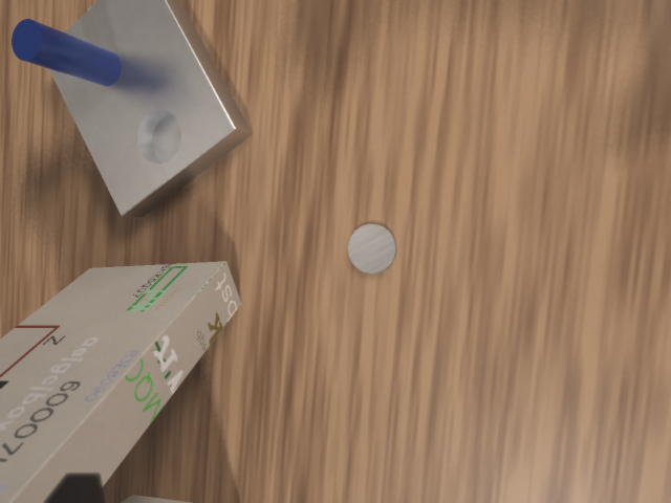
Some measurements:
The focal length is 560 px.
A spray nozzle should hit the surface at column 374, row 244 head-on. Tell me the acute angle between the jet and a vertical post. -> 0°
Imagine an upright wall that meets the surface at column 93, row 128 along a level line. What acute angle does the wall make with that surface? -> 90°
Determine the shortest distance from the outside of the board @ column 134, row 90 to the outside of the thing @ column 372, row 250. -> 6.5 cm
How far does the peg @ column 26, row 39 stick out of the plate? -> 4.3 cm
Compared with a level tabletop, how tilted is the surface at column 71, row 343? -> 63°
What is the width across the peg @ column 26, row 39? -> 1.6 cm
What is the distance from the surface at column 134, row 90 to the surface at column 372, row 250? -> 13.0 cm
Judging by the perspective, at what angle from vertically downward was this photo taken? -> 21°
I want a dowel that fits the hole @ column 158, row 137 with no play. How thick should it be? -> 2.4 cm
